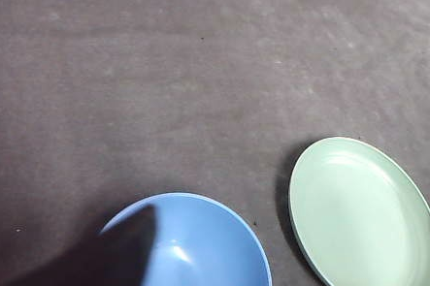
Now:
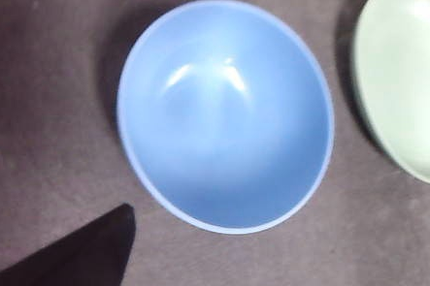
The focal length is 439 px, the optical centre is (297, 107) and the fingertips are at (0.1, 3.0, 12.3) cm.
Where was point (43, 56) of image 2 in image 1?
[23, 271]
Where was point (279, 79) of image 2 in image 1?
[222, 249]
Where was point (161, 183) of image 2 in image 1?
out of view
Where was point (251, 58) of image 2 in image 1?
[196, 236]
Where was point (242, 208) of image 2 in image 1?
out of view
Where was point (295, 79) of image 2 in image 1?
[236, 248]
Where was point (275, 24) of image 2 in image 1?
[213, 205]
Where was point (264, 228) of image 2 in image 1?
out of view
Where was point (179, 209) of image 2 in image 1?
out of view
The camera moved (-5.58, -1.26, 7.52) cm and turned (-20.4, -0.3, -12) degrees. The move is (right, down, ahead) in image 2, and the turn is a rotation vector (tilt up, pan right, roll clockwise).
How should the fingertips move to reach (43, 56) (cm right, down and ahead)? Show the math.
In image 1: (23, 271)
Lens distortion: small
Without the rotation = (23, 271) rotated by (20.4, 0.3, 12) degrees = (27, 52)
Shift in x = 27 - 43 = -16 px
Pixels from centre = 27 - 297 = -270 px
Depth = (focal length · move right - pixels from centre · move ahead) / shift = (439 · (-5.58) - (-270) · 7.52) / (-16) = (-2449.62 - (-2030.4)) / (-16) = -419.22 / (-16) = 26.2 cm
Right of the camera ≈ -15.0 cm
Down from the camera ≈ -3.0 cm
From the fingertips = (right, down, depth) - fingertips = (-15.0, -3.0, 26.2) - (0.1, 3.0, 12.3) = (-15.1, -6.0, 13.9) cm
Between the fingers? no
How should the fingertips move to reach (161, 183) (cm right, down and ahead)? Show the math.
In image 1: out of view, so can't triangulate
Depth by eye ≈ 24.8 cm
Right of the camera = (x - centre x) · depth / focal length = (161 - 297) · 24.8 / 439 = -7.7 cm
Down from the camera = (y - centre y) · depth / focal length = (183 - 107) · 24.8 / 439 = 4.3 cm
From the fingertips = (right, down, depth) - fingertips = (-7.7, 4.3, 24.8) - (0.1, 3.0, 12.3) = (-7.8, 1.3, 12.5) cm
Between the fingers? no
